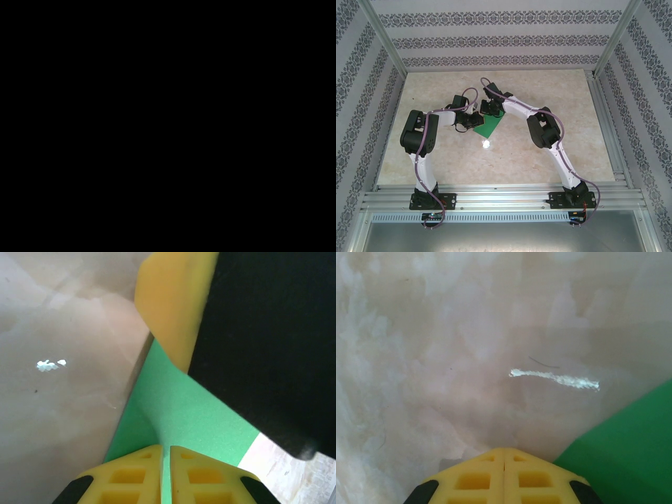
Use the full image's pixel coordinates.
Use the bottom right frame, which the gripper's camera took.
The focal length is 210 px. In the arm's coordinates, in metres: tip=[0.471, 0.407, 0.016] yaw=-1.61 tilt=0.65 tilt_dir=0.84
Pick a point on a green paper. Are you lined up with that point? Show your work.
Green paper: pixel (630, 446)
Going straight down, the gripper lands at: (510, 454)
Gap right in the image: about 0.048 m
Gap up in the image: about 0.014 m
Image right, in the arm's axes = (cos(yaw), sin(yaw)) = (cos(-1.61), sin(-1.61)) = (-0.039, -0.999)
Image up, in the arm's axes = (-sin(yaw), cos(yaw)) = (0.999, -0.039)
Move = gap right * image right + gap up * image up = 0.048 * (-0.039, -0.999) + 0.014 * (0.999, -0.039) = (0.012, -0.048) m
Target = tip + move = (0.471, 0.407) + (0.012, -0.048) = (0.483, 0.359) m
Distance to move = sqrt(0.012^2 + (-0.048)^2) = 0.049 m
Lined up (within 0.02 m)? 0.049 >= 0.02, so no
